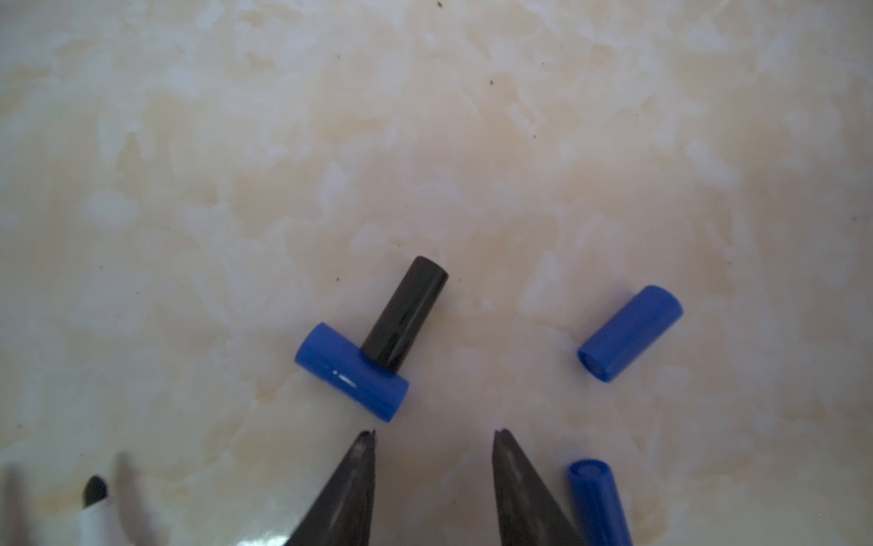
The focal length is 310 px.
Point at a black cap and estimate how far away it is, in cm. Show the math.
Pixel: (406, 314)
Opposite edges: (376, 363), (435, 263)
Apparent size = √((435 - 376)² + (363 - 263)²) = 116 px
Actual size ≈ 3.5 cm
Depth = focal length · actual size / apparent size = 310 · 3.5 / 116 = 9.4 cm
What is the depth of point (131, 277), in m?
0.10
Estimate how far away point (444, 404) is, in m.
0.10
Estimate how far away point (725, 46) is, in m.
0.14
